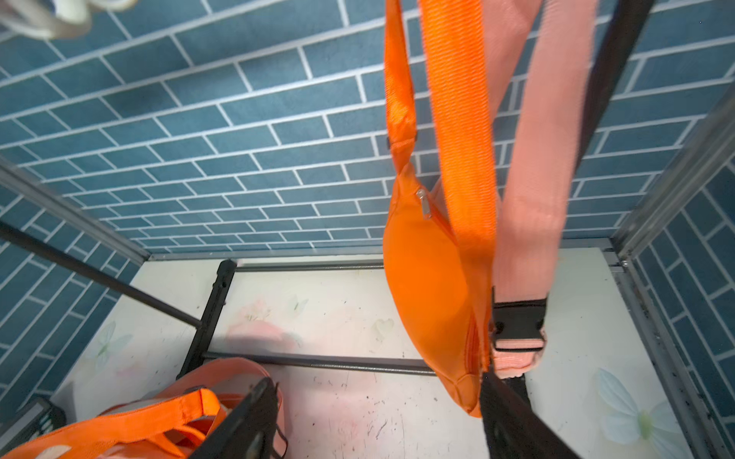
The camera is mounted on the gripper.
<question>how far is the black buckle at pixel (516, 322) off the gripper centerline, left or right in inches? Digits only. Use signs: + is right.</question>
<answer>4.9</answer>
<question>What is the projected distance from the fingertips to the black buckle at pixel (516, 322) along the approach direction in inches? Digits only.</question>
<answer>4.3</answer>
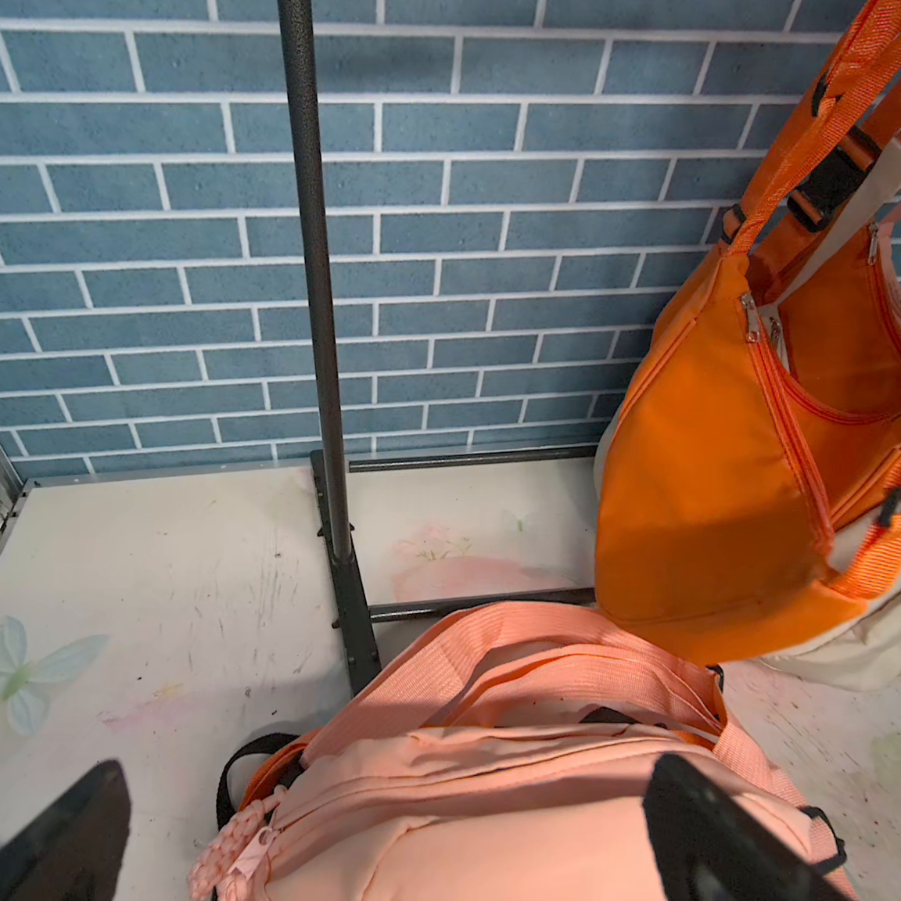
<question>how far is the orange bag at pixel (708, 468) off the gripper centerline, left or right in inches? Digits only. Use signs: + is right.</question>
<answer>9.7</answer>
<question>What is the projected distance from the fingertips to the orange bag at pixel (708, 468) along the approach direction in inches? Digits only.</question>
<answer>11.6</answer>
